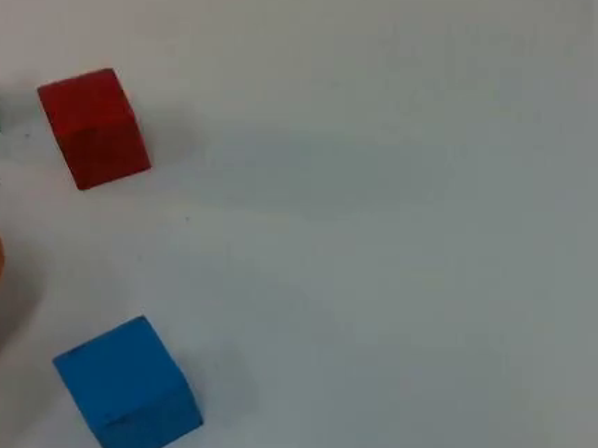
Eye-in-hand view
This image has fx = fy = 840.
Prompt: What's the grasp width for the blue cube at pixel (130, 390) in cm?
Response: 4.8 centimetres.

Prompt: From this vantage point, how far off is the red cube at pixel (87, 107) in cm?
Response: 51.6 centimetres.

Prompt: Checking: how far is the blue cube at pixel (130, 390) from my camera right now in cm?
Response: 40.7 centimetres.

